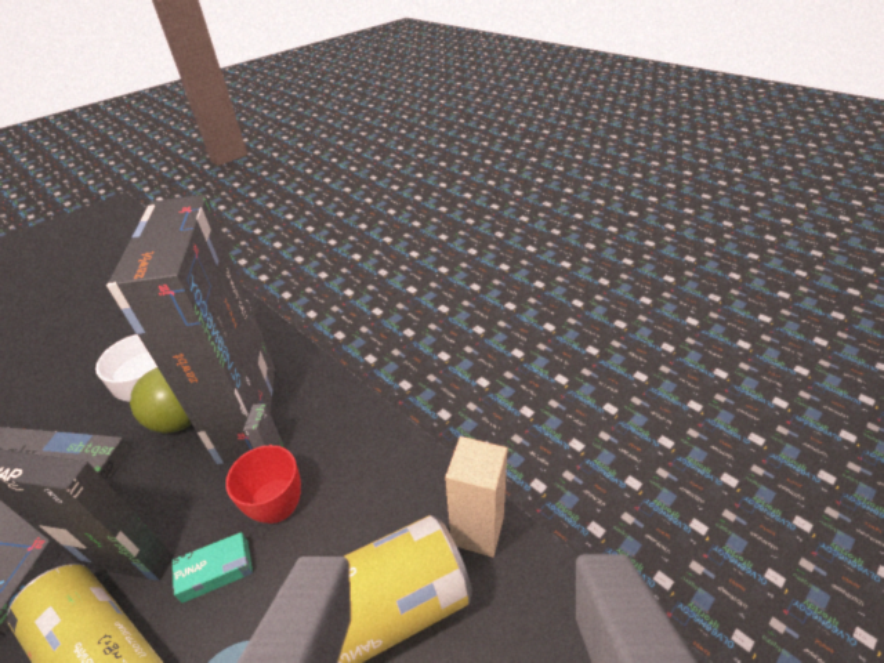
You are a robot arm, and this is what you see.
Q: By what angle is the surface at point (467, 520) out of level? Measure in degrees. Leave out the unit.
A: 90
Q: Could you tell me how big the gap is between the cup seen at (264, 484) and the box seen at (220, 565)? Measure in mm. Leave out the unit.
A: 12
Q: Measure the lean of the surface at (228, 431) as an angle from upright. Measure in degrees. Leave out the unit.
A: 0
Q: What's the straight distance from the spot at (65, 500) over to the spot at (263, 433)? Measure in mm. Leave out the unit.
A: 150
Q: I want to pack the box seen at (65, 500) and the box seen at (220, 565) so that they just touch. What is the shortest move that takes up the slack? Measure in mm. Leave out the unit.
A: 11
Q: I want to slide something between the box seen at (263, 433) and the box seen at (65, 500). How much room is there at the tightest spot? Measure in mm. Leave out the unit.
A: 98
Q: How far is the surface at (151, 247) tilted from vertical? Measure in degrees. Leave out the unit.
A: 90
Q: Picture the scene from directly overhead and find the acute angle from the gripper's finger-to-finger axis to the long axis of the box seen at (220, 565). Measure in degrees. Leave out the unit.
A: 24
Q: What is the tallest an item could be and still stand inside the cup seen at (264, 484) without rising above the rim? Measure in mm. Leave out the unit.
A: 41
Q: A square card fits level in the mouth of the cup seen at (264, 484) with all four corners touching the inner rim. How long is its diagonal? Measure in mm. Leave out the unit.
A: 53
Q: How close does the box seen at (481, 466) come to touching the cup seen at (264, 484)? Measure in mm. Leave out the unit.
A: 132
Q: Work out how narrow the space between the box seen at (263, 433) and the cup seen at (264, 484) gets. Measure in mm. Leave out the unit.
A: 9
